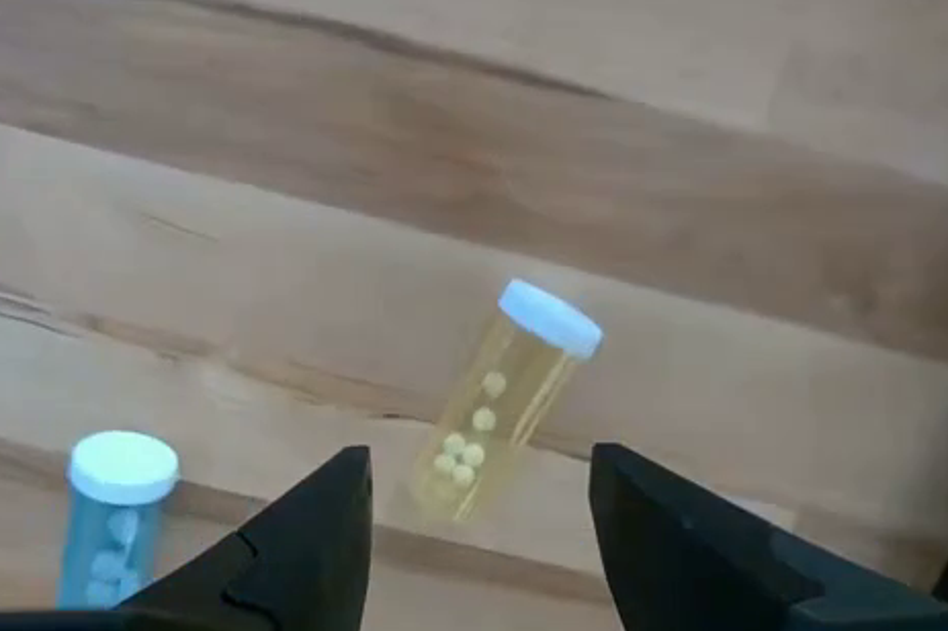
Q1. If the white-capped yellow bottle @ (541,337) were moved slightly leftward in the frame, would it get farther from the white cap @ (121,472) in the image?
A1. No.

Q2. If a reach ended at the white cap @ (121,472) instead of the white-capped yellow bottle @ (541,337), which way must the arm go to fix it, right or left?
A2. Right.

